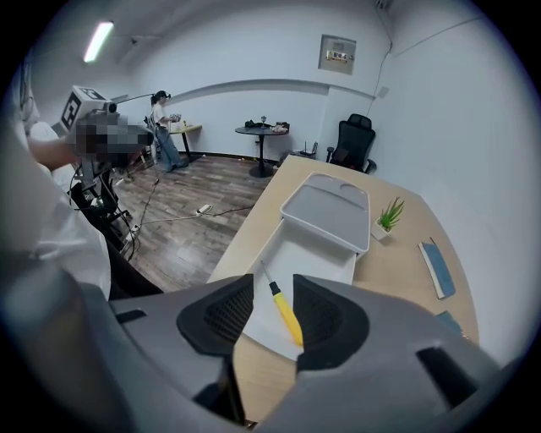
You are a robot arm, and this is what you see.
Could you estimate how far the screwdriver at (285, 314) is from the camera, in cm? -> 17.2cm, roughly.
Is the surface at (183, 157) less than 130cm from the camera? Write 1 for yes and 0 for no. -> 0
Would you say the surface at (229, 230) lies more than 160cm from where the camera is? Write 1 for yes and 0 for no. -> 0
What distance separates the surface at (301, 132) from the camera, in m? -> 1.868m or so.
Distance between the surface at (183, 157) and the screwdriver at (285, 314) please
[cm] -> roughly 364.4cm
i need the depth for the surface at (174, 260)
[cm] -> The camera is 96.4cm from the surface at (174, 260).
